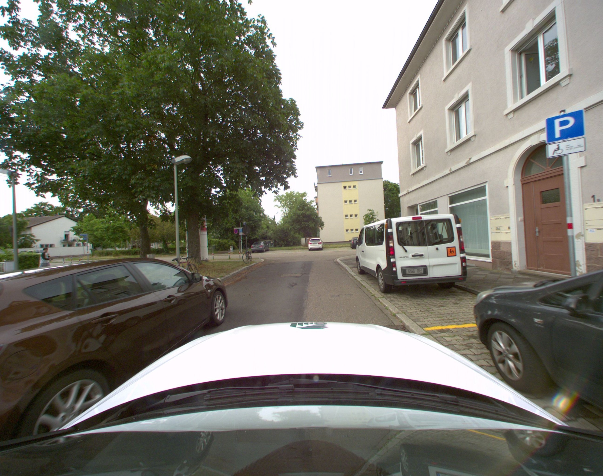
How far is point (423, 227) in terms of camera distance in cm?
542

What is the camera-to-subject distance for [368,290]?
21.7 feet

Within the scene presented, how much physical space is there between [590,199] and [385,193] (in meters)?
47.6

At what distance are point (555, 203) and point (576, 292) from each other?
232 inches

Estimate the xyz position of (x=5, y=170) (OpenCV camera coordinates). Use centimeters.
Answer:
(-1309, -285, 984)

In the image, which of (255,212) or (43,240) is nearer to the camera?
(255,212)

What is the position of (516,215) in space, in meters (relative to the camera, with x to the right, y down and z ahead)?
(6.15, -0.62, 6.60)

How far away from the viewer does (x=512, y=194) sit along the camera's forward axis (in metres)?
6.62

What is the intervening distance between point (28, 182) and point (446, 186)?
18956mm

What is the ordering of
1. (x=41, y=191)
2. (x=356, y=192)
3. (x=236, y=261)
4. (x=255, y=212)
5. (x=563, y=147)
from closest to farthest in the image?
(x=563, y=147) < (x=41, y=191) < (x=236, y=261) < (x=255, y=212) < (x=356, y=192)

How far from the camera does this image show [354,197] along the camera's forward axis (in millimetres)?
43349

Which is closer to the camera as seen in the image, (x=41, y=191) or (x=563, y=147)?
(x=563, y=147)

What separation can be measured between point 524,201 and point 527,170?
2.98 feet

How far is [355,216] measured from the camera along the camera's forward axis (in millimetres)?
43619

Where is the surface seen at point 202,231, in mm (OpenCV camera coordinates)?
(-7343, -338, 15968)

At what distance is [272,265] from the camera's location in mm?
14063

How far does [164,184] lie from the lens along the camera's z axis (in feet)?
30.3

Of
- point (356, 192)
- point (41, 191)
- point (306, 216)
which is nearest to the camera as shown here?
point (41, 191)

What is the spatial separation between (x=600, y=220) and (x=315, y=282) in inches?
273

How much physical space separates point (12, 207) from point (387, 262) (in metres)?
13.5

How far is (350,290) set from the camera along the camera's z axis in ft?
21.8

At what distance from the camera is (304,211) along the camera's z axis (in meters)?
32.9
